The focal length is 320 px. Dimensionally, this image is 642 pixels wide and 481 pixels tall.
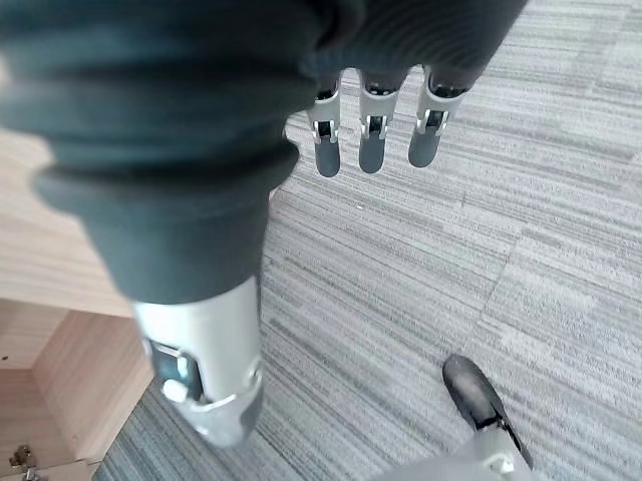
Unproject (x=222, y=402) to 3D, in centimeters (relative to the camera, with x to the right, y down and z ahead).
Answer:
(-2.2, 3.8, 8.3)

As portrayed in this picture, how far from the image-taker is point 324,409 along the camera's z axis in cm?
59.3

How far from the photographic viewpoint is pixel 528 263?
545 millimetres

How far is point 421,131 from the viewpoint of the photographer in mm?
160

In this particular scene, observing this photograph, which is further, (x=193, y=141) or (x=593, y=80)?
(x=593, y=80)

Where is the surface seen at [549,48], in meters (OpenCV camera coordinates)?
(0.501, -0.428, 0.648)

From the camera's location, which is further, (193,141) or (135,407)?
(135,407)

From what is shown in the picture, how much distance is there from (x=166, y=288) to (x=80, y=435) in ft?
2.657

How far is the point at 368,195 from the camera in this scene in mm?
692

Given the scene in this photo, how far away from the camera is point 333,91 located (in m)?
0.137

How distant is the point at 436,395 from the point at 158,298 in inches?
22.66

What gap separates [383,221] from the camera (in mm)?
659

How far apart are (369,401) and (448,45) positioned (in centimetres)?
58.2

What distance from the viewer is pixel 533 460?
46.3cm

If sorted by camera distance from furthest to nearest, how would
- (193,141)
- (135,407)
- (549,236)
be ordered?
(135,407)
(549,236)
(193,141)

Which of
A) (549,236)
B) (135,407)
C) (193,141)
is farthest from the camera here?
(135,407)

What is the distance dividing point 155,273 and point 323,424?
618 millimetres

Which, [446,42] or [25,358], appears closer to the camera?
[446,42]

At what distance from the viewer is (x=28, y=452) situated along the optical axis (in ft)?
1.945

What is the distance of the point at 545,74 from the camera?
0.635 meters

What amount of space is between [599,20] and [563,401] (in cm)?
73.6

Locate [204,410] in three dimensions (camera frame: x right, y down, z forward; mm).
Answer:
(-27, 40, 83)

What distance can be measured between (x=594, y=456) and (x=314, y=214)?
24.21 inches
